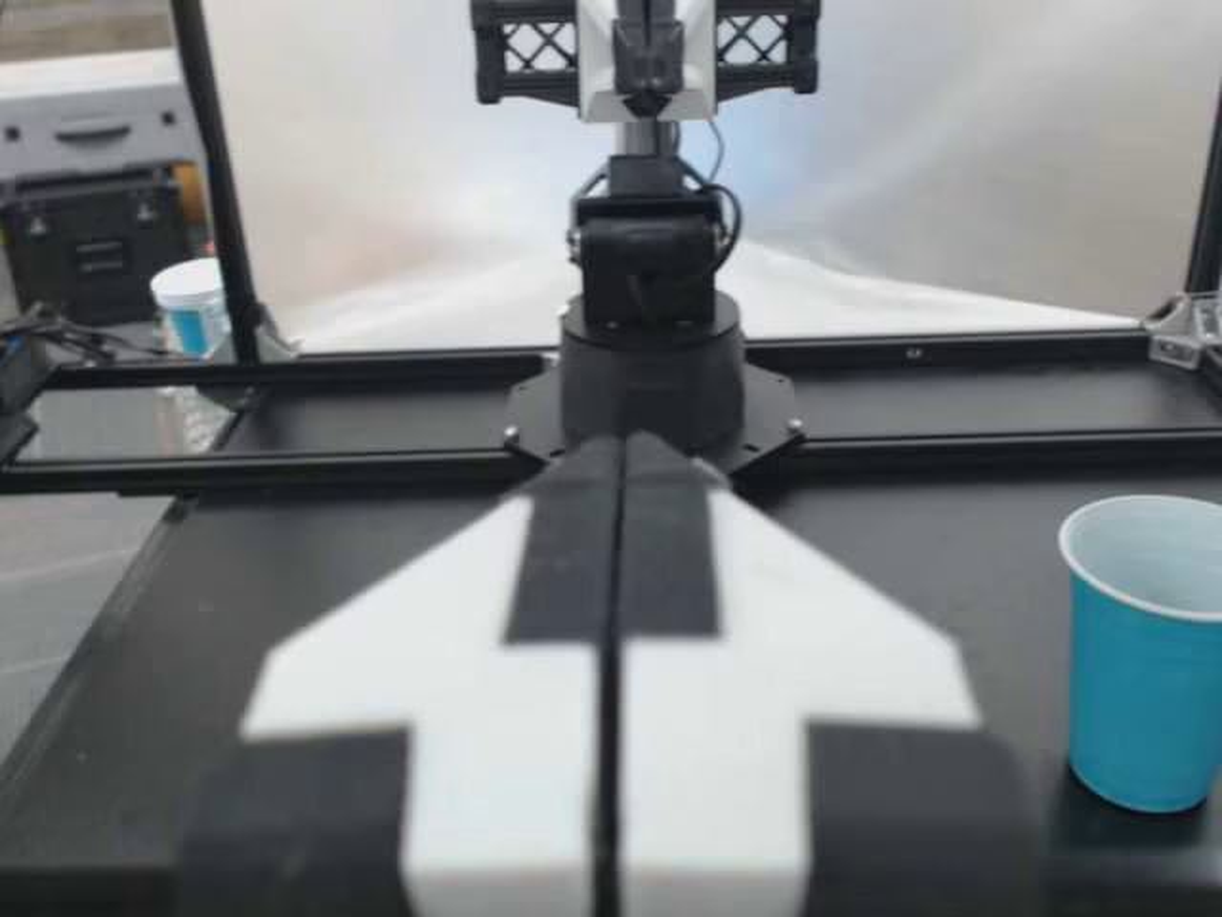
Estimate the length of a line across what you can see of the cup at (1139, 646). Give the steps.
Real size ≈ 13.9 cm
Endpoints: (1139, 495), (1139, 810)
Size in the image = 810 - 495 = 315 px
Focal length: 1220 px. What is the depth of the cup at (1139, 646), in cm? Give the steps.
Distance = focal length * real size / size in the image = 1220 * 13.9 / 315 = 53.8 cm
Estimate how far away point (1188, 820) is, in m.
0.526
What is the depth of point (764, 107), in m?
0.989
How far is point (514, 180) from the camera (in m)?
1.010
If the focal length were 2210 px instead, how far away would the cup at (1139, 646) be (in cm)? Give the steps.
Distance = focal length * real size / size in the image = 2210 * 13.9 / 315 = 97.5 cm
